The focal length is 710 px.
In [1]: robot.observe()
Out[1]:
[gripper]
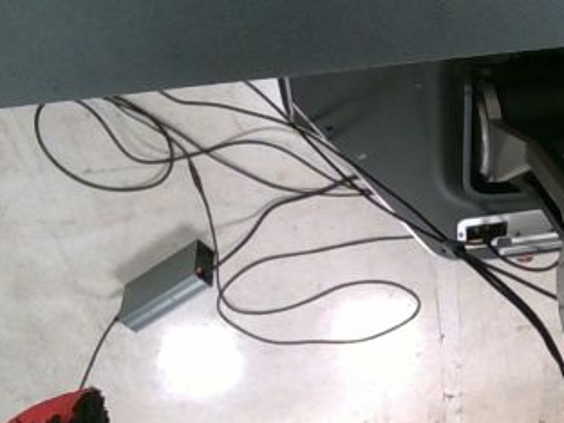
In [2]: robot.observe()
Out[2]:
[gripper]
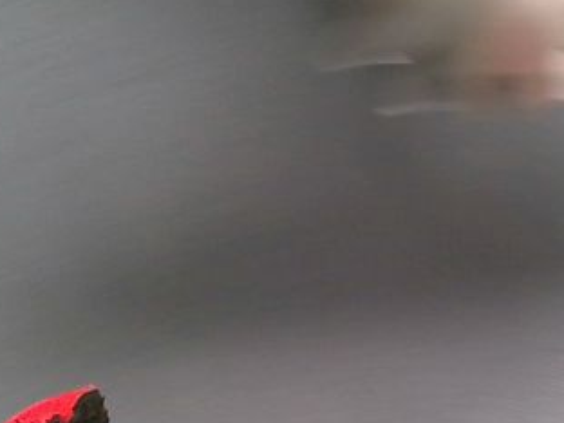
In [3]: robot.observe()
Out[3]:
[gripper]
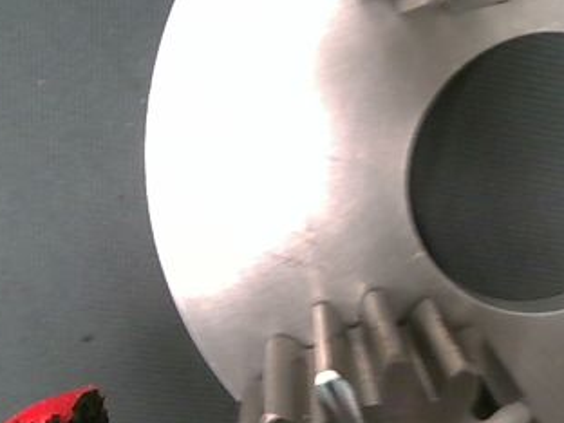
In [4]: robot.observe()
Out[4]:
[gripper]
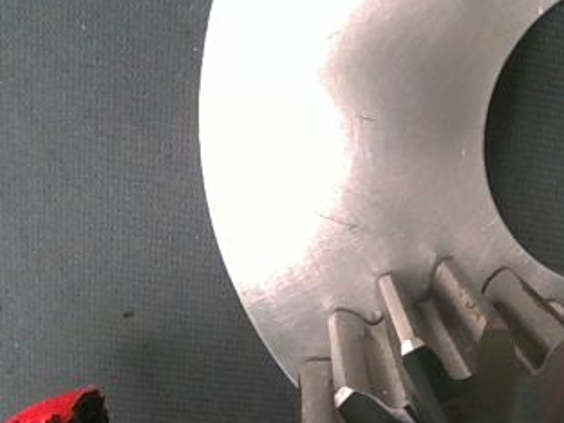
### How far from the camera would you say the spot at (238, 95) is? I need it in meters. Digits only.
0.11

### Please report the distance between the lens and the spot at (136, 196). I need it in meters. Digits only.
0.12

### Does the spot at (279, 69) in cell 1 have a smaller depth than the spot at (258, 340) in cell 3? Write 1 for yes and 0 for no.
0

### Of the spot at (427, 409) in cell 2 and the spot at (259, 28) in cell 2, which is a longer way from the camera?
spot at (427, 409) in cell 2

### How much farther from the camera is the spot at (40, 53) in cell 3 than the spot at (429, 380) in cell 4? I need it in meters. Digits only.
0.04

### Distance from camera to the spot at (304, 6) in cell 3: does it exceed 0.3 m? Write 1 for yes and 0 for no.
0

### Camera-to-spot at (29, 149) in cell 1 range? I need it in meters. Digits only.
1.33

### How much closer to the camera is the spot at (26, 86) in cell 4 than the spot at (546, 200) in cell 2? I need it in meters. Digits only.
0.02

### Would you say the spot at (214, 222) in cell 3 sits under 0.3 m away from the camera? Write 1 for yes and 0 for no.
1

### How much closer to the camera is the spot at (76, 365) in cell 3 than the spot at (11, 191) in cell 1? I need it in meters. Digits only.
1.25

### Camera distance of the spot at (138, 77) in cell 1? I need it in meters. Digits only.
0.19

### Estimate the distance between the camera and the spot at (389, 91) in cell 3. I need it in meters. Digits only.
0.12

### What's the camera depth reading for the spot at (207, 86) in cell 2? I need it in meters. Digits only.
0.12

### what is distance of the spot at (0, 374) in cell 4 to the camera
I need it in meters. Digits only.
0.12

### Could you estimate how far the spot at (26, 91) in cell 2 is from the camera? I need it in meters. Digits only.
0.12

